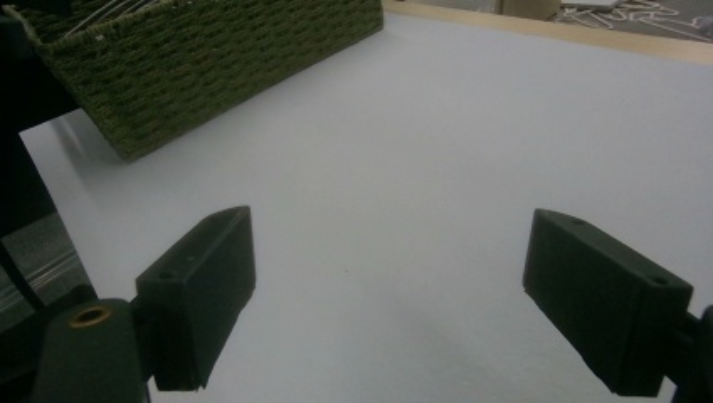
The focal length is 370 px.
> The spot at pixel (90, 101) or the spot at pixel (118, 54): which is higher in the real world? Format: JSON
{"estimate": "spot at pixel (118, 54)"}
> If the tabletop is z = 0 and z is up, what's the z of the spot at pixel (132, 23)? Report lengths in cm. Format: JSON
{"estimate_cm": 11.3}
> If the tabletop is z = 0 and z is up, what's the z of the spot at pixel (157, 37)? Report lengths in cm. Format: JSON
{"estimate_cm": 9.6}
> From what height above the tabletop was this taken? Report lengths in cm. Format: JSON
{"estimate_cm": 19.5}
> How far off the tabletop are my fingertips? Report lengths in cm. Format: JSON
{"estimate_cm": 11.0}
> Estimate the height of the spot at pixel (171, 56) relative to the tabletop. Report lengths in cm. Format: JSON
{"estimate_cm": 7.6}
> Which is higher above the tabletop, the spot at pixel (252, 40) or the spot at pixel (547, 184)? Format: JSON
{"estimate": "spot at pixel (252, 40)"}
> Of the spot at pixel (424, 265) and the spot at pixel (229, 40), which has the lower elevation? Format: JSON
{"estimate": "spot at pixel (424, 265)"}
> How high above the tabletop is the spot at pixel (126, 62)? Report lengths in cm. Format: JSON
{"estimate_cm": 8.6}
